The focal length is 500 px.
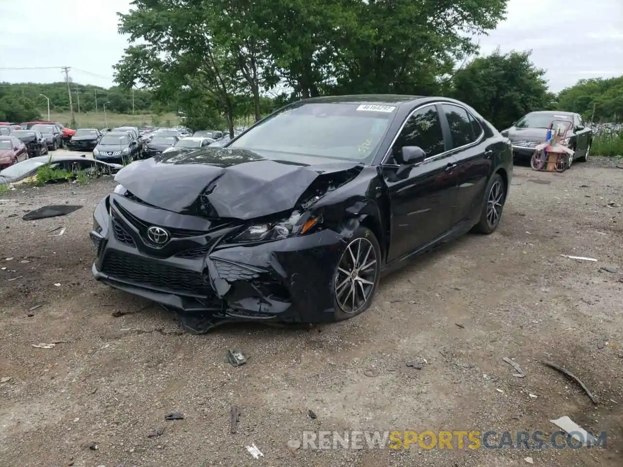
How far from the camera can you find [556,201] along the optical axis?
8.81 metres

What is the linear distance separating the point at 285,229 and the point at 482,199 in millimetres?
3307

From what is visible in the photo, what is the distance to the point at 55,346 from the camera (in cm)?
337

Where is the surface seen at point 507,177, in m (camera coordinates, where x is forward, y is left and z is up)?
(6.48, -2.51, 0.72)

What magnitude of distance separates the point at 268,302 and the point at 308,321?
324 mm

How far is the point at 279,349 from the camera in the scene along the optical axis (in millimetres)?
3383

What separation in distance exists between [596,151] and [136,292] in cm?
1789

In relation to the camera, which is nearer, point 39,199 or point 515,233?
point 515,233

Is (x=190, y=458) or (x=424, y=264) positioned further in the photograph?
(x=424, y=264)

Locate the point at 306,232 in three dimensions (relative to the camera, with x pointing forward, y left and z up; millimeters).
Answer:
(3330, 34, 5)

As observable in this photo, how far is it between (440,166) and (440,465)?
2976 millimetres

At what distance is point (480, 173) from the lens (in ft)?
18.2

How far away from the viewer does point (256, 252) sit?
3.20 m

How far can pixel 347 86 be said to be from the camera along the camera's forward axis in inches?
863

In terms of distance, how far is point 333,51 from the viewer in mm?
19406

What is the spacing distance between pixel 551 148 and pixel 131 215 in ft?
40.0

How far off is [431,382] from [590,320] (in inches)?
69.8

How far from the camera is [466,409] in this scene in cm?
285

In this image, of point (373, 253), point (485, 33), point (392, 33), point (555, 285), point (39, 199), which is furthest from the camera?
point (485, 33)

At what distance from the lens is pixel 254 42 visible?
60.4 feet

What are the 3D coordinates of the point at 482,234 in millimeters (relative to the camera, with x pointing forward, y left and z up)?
(6340, -2142, -9)

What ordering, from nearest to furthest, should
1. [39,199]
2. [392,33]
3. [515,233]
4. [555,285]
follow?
[555,285] < [515,233] < [39,199] < [392,33]
